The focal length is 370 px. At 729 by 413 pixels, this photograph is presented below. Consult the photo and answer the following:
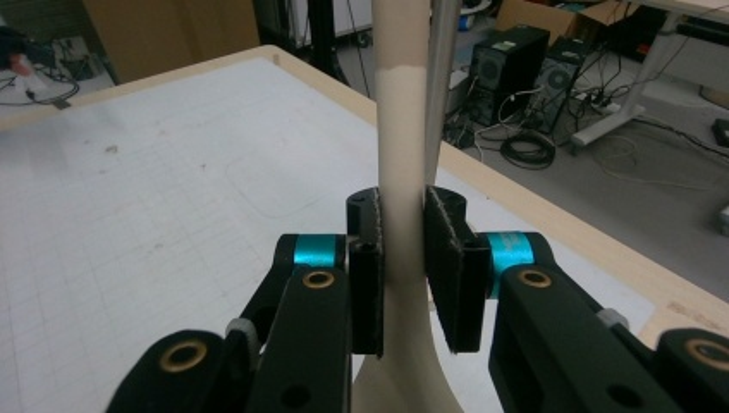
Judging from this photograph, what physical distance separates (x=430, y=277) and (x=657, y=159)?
192.3cm

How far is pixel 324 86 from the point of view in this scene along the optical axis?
71.7cm

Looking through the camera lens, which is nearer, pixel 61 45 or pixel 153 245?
pixel 153 245

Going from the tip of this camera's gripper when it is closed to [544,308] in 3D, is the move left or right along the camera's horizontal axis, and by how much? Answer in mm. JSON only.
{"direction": "right", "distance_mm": 20}

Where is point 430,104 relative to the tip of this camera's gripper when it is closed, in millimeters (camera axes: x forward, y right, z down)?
(164, 40, -84)

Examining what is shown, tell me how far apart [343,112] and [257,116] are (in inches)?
5.60

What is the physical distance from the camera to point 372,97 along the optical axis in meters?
2.04

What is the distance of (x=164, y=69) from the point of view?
1885 millimetres

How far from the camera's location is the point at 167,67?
1.89 metres

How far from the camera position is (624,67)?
7.233ft

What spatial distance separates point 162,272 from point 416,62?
1.241ft

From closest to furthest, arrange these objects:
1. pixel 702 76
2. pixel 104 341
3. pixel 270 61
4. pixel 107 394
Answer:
pixel 107 394 < pixel 104 341 < pixel 270 61 < pixel 702 76

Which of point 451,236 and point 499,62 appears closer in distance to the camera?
point 451,236

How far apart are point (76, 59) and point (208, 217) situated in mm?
2131

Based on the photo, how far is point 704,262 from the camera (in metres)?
1.18

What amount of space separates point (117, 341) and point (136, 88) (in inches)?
22.78

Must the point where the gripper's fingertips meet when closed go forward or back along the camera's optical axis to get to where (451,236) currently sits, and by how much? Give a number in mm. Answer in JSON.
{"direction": "back", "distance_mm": 29}

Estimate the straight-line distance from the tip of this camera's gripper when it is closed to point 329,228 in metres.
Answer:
0.32

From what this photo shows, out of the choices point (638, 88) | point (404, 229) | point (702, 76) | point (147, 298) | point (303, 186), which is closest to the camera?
point (404, 229)

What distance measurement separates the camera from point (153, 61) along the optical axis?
1.84 m

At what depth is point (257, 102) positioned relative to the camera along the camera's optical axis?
0.65 m

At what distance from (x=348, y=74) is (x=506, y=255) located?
2.28m

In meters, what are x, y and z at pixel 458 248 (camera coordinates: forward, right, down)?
(0.078, 0.020, 0.009)

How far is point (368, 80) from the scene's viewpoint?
7.140ft

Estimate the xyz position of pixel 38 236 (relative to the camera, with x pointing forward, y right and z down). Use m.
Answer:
(0.423, -0.372, 0.034)

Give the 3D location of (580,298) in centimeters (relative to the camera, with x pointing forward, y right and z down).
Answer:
(6.3, 3.7, 1.5)

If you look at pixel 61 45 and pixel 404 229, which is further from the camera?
pixel 61 45
